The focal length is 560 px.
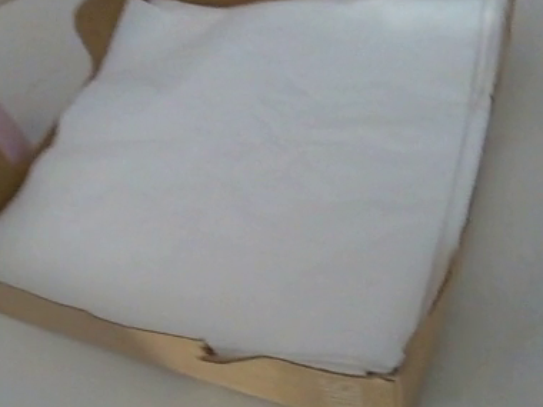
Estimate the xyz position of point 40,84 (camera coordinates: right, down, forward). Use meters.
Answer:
(-0.150, -0.077, 0.365)

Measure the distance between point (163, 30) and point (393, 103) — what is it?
14.0cm

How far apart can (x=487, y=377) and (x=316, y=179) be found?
9.8 centimetres

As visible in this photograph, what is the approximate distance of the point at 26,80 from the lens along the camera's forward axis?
1.219 ft

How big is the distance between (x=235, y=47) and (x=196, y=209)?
10.1cm

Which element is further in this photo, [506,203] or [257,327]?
[506,203]

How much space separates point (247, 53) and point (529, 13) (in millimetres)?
156

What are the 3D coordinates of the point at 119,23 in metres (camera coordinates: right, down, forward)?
(-0.087, -0.102, 0.323)

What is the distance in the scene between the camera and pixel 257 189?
0.764 ft

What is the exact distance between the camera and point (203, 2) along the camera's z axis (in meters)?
0.335

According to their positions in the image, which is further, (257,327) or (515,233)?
(515,233)

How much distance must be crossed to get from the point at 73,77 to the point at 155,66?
0.094m

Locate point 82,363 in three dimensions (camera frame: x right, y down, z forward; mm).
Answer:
(-82, 69, 234)

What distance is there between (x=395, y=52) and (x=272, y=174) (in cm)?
8.3

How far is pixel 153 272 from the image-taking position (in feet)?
0.692

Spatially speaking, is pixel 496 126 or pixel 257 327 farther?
pixel 496 126

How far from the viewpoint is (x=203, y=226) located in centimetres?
22.5

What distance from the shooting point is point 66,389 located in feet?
0.749

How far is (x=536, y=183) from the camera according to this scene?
0.247 meters

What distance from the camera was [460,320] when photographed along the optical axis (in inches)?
8.47

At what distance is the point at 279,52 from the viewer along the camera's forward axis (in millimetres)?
283
